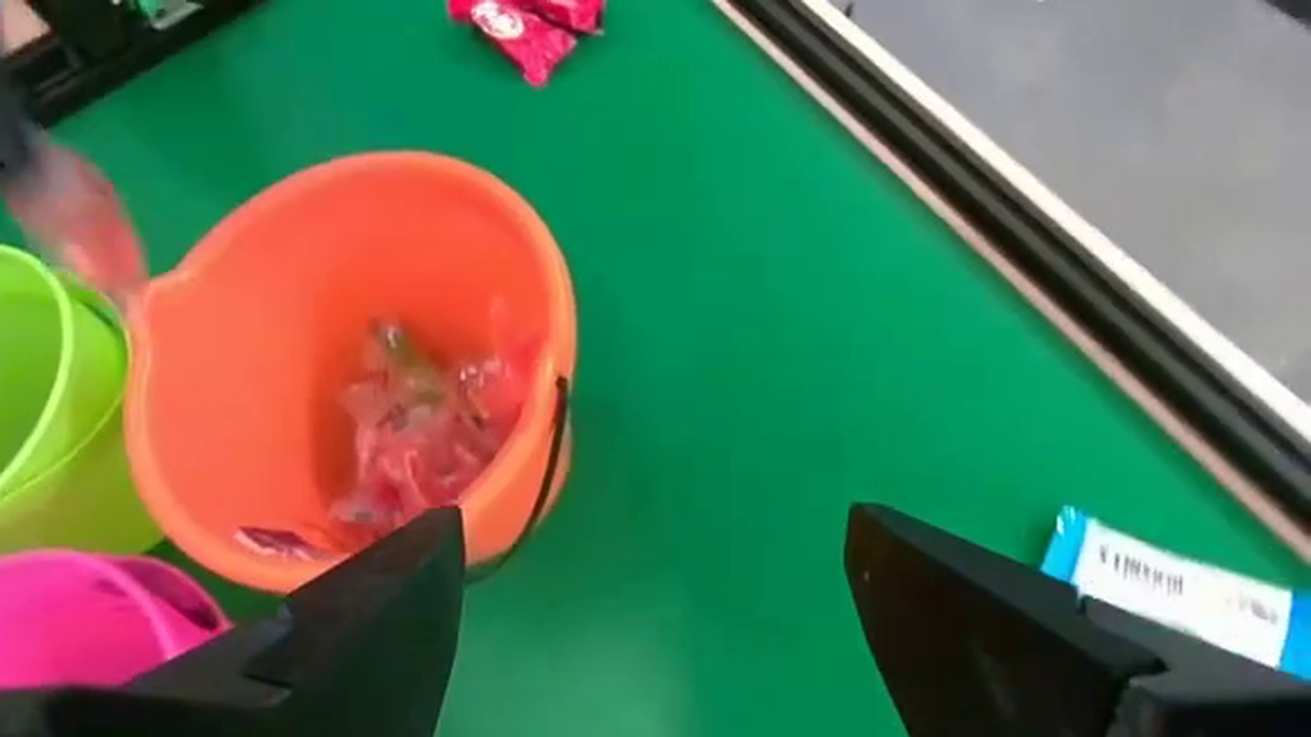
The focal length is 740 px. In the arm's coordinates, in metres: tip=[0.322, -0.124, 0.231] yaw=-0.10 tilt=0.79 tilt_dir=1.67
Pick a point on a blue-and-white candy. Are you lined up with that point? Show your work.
Blue-and-white candy: pixel (1173, 583)
Spot straight below the gripper: (731, 669)
Error right in the picture ≈ 0.179 m
Error up in the picture ≈ 0.029 m
Picture right, in the arm's axes = (cos(yaw), sin(yaw)) = (cos(-0.10), sin(-0.10)) = (0.995, -0.100)
Picture up, in the arm's axes = (-sin(yaw), cos(yaw)) = (0.100, 0.995)
Move = error right · picture right + error up · picture up = 0.179 · (0.995, -0.100) + 0.029 · (0.100, 0.995) = (0.181, 0.011) m
Goal = tip + move = (0.322, -0.124) + (0.181, 0.011) = (0.503, -0.113) m
Length of the move = √(0.181² + 0.011²) = 0.181 m
Lined up (within 0.02 m)? 0.181 ≥ 0.02, so no
